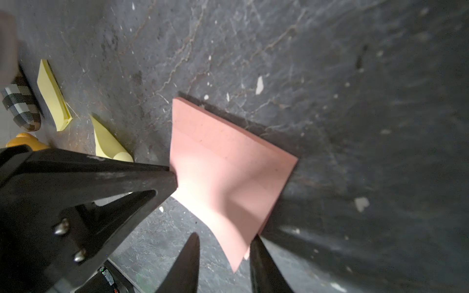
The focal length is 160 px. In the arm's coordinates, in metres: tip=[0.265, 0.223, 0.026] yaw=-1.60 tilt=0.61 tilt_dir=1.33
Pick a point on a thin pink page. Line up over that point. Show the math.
Thin pink page: at (232, 170)
Where the gripper would land: (236, 228)
Offset right in the image ~ -0.004 m
Offset up in the image ~ 0.036 m
Image right, in the arm's axes = (cos(yaw), sin(yaw)) = (cos(-1.60), sin(-1.60)) = (-0.029, -1.000)
Image up, in the arm's axes = (-sin(yaw), cos(yaw)) = (1.000, -0.029)
Move = offset right * image right + offset up * image up = -0.004 * (-0.029, -1.000) + 0.036 * (1.000, -0.029) = (0.036, 0.003) m
New position = tip + move = (0.265, 0.223) + (0.036, 0.003) = (0.301, 0.226) m
Length of the move = sqrt(0.036**2 + 0.003**2) = 0.036 m
Lined up already (within 0.02 m)? 0.036 >= 0.02, so no
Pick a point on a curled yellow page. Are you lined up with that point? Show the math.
Curled yellow page: at (110, 150)
Where the gripper would land: (236, 228)
Offset right in the image ~ -0.137 m
Offset up in the image ~ 0.022 m
Image right, in the arm's axes = (cos(yaw), sin(yaw)) = (cos(-1.60), sin(-1.60)) = (-0.029, -1.000)
Image up, in the arm's axes = (-sin(yaw), cos(yaw)) = (1.000, -0.029)
Move = offset right * image right + offset up * image up = -0.137 * (-0.029, -1.000) + 0.022 * (1.000, -0.029) = (0.026, 0.136) m
New position = tip + move = (0.265, 0.223) + (0.026, 0.136) = (0.291, 0.359) m
Length of the move = sqrt(0.026**2 + 0.136**2) = 0.138 m
Lined up (within 0.02 m)? 0.138 >= 0.02, so no
